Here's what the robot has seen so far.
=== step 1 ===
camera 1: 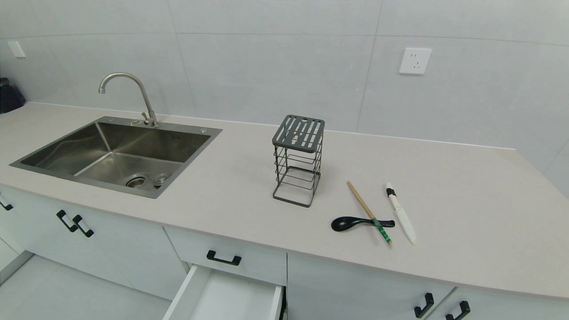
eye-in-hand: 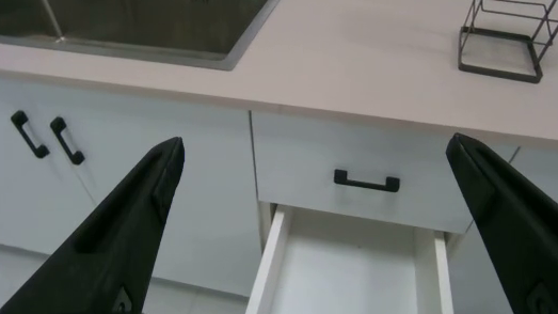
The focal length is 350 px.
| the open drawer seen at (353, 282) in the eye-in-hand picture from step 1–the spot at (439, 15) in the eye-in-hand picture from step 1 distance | 576 mm |
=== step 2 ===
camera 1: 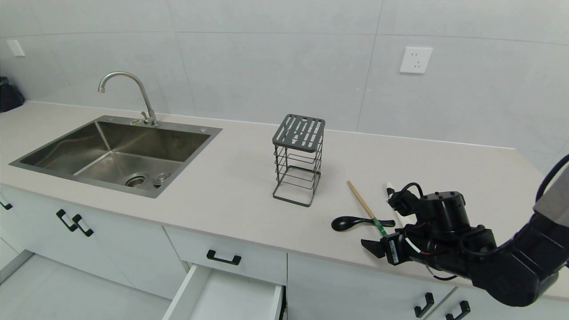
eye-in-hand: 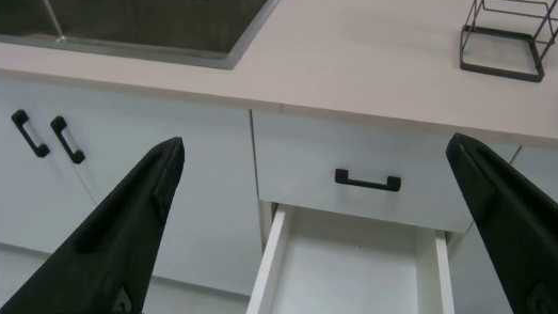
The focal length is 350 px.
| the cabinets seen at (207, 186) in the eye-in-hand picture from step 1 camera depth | 657 mm |
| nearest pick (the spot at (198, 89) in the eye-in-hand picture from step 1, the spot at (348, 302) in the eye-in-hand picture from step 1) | The spot at (198, 89) in the eye-in-hand picture from step 1 |
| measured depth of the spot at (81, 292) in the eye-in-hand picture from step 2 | 70 mm |
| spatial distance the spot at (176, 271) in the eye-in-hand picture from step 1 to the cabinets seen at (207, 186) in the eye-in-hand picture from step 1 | 388 mm |
